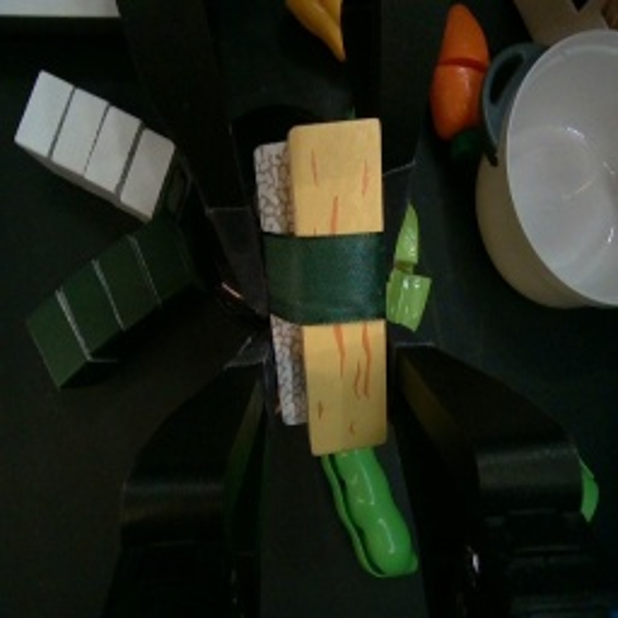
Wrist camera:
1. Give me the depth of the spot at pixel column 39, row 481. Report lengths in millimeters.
228mm.
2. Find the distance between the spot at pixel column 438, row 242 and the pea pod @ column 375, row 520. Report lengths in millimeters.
134mm.
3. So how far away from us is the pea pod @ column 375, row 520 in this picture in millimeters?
207mm.
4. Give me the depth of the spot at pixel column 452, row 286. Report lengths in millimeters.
244mm.
